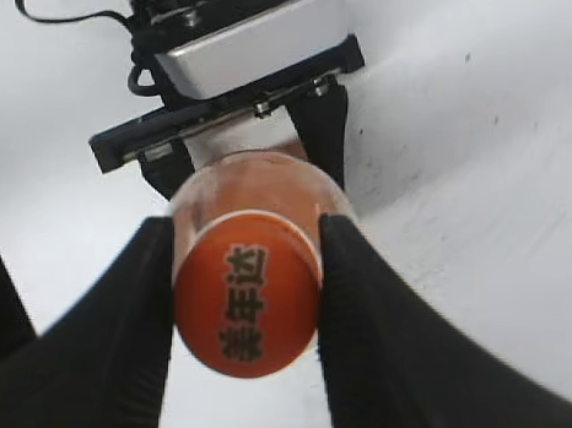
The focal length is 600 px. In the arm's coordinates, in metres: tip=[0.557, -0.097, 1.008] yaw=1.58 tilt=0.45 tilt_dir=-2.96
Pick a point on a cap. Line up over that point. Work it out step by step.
Cap: at (246, 292)
Where the gripper would land: (248, 267)
Gap right in the image ≈ 0.001 m
Gap up in the image ≈ -0.002 m
Image right, in the arm's axes = (cos(yaw), sin(yaw)) = (cos(1.58), sin(1.58)) = (-0.009, 1.000)
Image up, in the arm's axes = (-sin(yaw), cos(yaw)) = (-1.000, -0.009)
Move = gap right × image right + gap up × image up = 0.001 × (-0.009, 1.000) + (-0.002) × (-1.000, -0.009) = (0.002, 0.001) m
Target = tip + move = (0.557, -0.097) + (0.002, 0.001) = (0.559, -0.096) m
Distance to move = √(0.002² + 0.001²) = 0.002 m
Lined up already (within 0.02 m)? 0.002 < 0.02, so yes
